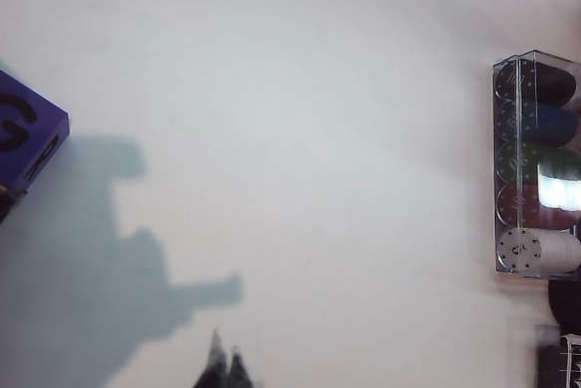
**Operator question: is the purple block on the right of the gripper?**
no

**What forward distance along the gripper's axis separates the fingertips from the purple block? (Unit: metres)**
0.151 metres

